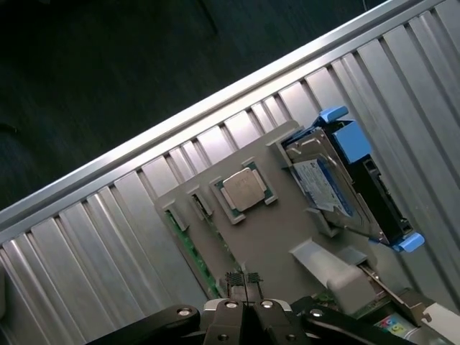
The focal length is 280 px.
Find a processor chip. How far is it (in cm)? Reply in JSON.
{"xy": [243, 190], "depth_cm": 34.0}
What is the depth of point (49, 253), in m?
0.35
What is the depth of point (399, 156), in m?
0.37
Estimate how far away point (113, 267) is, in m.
0.35
